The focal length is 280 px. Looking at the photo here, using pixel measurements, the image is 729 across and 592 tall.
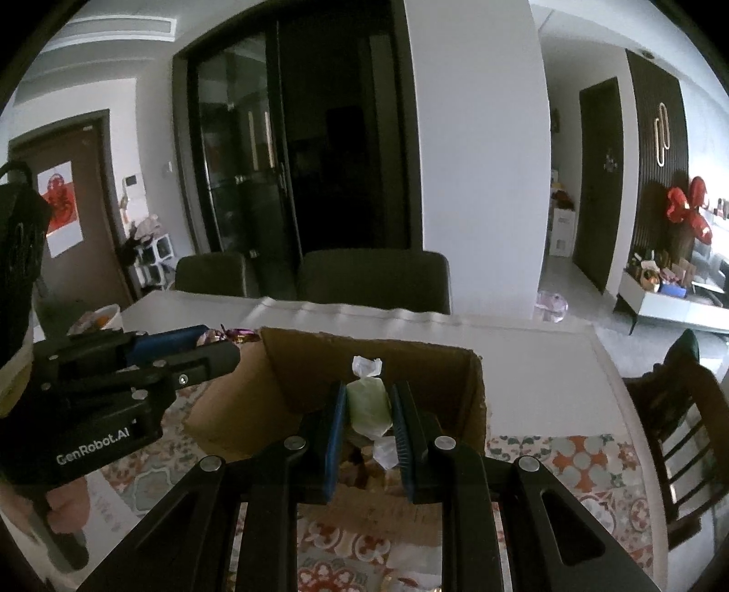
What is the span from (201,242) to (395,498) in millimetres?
2079

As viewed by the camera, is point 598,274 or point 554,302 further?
point 598,274

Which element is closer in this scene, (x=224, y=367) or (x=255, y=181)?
(x=224, y=367)

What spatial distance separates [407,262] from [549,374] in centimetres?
38.1

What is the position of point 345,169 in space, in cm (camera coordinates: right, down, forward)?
(-12.5, -76.9, 135.6)

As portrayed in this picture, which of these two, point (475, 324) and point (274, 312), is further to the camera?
point (274, 312)

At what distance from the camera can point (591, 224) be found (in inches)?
85.80

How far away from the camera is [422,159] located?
1078 mm

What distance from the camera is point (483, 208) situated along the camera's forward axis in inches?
44.01

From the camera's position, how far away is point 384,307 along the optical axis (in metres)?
0.642

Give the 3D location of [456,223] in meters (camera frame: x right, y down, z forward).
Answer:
(0.399, -0.410, 1.190)

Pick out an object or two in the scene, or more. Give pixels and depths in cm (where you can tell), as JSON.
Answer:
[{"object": "patterned cloth", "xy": [570, 460], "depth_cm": 25.3}, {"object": "pale green wrapped candy", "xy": [367, 405], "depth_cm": 11.5}, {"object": "wooden chair", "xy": [684, 437]}, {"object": "bowl", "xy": [98, 319]}]

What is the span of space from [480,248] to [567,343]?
2.828 ft

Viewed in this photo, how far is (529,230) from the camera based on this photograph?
1103mm

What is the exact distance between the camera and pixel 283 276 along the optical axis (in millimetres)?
1759

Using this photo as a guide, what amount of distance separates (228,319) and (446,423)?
567 millimetres

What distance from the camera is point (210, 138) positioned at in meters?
1.362

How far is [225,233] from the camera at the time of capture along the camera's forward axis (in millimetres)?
1732
